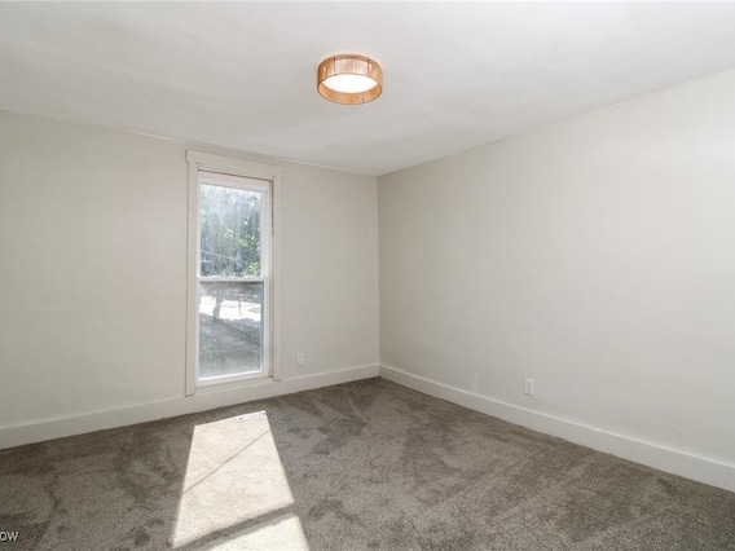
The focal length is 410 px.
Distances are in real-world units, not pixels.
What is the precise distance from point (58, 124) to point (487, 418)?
418 centimetres

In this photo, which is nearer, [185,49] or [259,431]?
[185,49]

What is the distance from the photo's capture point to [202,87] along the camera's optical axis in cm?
254

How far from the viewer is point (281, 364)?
418 centimetres

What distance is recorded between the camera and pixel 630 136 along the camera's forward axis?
2.75m

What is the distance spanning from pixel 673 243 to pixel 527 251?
3.27ft

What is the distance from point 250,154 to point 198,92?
1.36 metres

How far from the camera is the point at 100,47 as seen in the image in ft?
6.81

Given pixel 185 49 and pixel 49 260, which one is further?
pixel 49 260

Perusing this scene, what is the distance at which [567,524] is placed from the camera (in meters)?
2.06

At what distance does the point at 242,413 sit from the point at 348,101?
2.76 meters

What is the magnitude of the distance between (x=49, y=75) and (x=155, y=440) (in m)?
2.52

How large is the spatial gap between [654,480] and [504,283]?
1671 mm

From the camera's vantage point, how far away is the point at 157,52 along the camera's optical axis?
2120 mm

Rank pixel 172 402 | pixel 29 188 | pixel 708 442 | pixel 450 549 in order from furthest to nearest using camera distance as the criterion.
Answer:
pixel 172 402
pixel 29 188
pixel 708 442
pixel 450 549

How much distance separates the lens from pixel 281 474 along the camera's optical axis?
254 cm

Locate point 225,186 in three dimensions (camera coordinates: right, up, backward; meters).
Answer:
(-1.39, 0.86, -3.93)

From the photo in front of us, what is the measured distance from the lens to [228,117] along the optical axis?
302cm

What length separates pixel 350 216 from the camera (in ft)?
15.5

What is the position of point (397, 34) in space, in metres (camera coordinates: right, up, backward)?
(0.15, 1.17, -1.98)

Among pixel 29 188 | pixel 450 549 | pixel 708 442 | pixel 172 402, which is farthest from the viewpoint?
pixel 172 402

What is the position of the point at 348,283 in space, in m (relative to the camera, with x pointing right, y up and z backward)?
(-0.22, -0.10, -4.72)

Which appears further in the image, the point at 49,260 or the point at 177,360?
the point at 177,360
